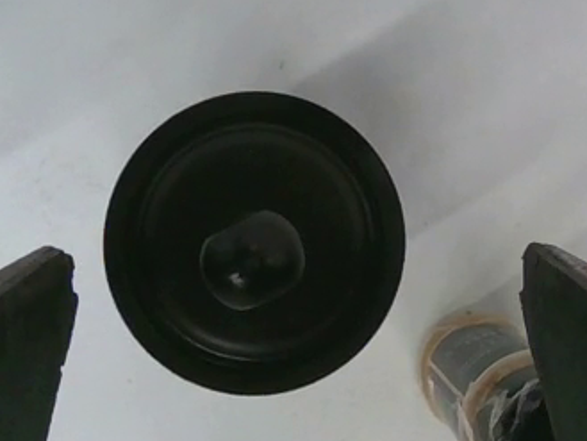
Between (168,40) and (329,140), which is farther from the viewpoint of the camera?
(168,40)

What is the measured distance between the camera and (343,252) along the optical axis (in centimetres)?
15.7

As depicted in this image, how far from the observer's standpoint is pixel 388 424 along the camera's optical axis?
268 mm

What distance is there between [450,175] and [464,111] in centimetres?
2.3

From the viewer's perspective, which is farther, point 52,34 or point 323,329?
point 52,34

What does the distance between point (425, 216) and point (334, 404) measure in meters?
0.071

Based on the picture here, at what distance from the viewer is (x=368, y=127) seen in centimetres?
26.3

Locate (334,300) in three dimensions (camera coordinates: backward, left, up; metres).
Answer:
(-0.156, -0.008, -0.016)

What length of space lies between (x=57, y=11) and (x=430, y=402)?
0.182 meters

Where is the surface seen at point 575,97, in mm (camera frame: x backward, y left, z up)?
(-265, -99, 43)

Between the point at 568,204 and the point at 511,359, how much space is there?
3.63 inches

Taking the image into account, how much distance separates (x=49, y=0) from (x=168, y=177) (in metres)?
0.136

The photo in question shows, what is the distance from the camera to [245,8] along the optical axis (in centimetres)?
26.1

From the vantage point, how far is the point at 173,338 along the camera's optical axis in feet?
0.509

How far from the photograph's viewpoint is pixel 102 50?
26.0 cm

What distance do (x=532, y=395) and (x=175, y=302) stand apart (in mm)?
78

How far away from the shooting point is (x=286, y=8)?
261 mm

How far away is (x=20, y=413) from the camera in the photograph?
4.84 inches

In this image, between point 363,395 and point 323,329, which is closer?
point 323,329

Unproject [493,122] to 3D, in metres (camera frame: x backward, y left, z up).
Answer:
(-0.265, -0.070, 0.034)

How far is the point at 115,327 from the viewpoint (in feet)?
0.865
